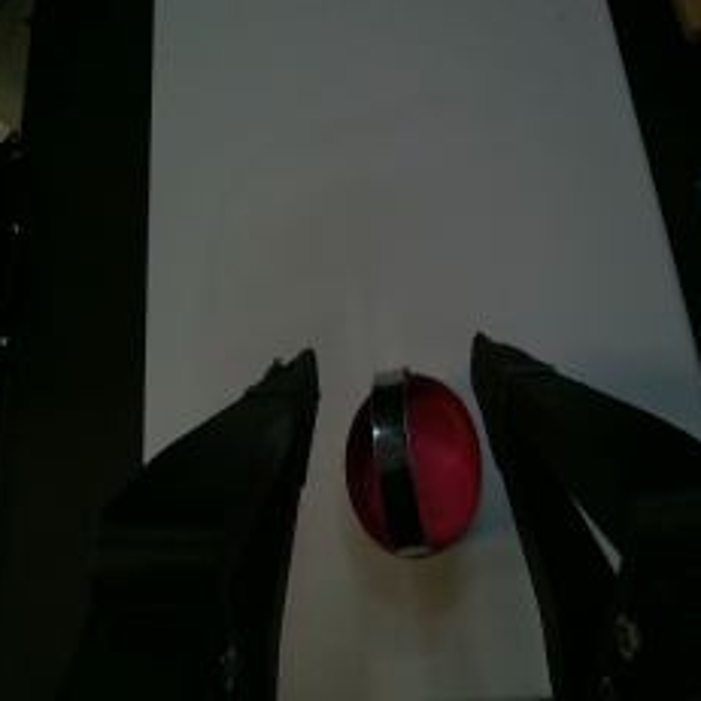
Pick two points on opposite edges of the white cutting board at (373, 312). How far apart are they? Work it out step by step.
Real span ~ 26.0 cm
Endpoints: (150, 312), (684, 312)
Span in pixels = 684 - 150 = 534 px
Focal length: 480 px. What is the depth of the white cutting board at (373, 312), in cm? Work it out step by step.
Distance = focal length * real span / span in pixels = 480 * 26.0 / 534 = 23.4 cm
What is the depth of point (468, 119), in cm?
23.9
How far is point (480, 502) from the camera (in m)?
0.197
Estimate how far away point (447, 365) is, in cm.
21.4
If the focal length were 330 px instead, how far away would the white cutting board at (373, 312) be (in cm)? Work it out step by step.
Distance = focal length * real span / span in pixels = 330 * 26.0 / 534 = 16.1 cm
